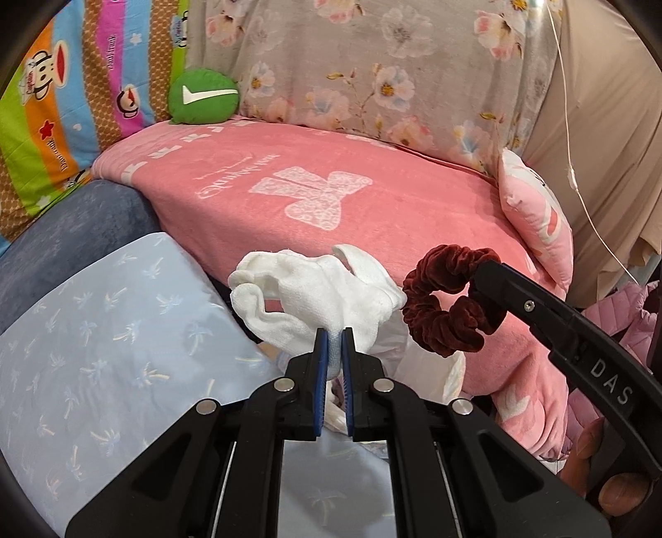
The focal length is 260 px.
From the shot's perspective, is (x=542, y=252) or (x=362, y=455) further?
(x=542, y=252)

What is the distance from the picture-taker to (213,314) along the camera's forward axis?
13.08 inches

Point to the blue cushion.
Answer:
(104, 331)

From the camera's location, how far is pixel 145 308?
0.310 m

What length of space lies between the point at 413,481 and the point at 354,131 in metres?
1.059

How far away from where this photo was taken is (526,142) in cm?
62.2

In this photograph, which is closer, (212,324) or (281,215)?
(212,324)

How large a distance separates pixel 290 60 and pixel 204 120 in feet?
1.516

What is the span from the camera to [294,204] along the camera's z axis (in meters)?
0.480

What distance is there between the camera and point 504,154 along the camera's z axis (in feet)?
2.173

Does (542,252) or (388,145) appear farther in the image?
(388,145)

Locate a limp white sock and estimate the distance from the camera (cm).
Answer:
(315, 298), 13.0 cm

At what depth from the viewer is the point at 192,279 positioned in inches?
14.57

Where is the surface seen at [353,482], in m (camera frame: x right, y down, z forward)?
(0.018, 0.229, 0.205)

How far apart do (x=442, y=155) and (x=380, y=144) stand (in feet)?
0.787

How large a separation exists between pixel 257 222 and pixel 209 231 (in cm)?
14.6

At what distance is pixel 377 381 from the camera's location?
0.078 meters

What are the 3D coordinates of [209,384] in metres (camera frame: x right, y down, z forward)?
(-0.155, 0.138, 0.259)

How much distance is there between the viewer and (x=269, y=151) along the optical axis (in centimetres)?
68.3
